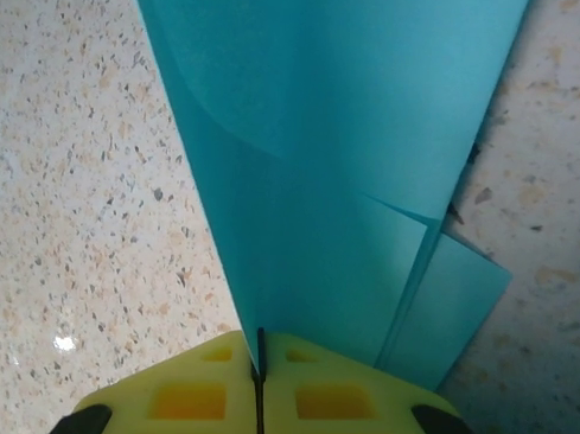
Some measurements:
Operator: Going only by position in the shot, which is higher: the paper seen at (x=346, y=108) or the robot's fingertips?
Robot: the paper seen at (x=346, y=108)
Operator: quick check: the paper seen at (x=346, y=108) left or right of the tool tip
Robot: right
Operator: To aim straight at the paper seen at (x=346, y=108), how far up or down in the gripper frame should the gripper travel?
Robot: 46 mm up
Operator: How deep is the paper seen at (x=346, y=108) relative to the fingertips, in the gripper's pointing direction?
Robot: about 18 mm
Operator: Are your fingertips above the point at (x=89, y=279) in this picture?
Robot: no
